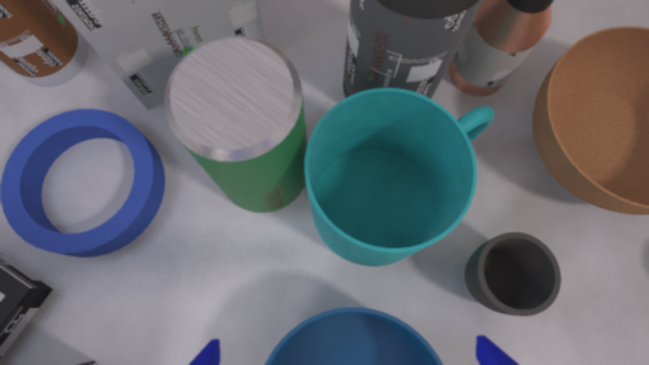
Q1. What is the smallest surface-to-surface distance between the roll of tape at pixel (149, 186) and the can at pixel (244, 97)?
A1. around 3.9 cm

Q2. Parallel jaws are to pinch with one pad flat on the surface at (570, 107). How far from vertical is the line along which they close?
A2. around 0°

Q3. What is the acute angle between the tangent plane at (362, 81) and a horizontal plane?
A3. around 90°

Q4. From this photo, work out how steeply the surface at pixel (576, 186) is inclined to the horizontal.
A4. around 82°

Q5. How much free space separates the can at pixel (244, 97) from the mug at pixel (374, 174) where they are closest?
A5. around 0.4 cm

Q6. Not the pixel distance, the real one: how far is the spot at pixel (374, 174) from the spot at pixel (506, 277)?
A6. around 11.3 cm

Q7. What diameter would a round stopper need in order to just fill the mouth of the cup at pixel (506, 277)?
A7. around 4.2 cm

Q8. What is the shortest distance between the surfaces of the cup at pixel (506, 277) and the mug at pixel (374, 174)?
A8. around 2.7 cm

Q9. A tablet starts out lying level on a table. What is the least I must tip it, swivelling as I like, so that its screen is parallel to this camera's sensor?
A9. around 16°

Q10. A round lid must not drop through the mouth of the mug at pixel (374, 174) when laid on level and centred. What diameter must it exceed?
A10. around 8.6 cm

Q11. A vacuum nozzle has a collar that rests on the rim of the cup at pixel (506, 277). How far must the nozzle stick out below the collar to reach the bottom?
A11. around 3.8 cm

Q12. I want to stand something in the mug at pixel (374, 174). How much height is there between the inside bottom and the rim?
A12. around 8.8 cm

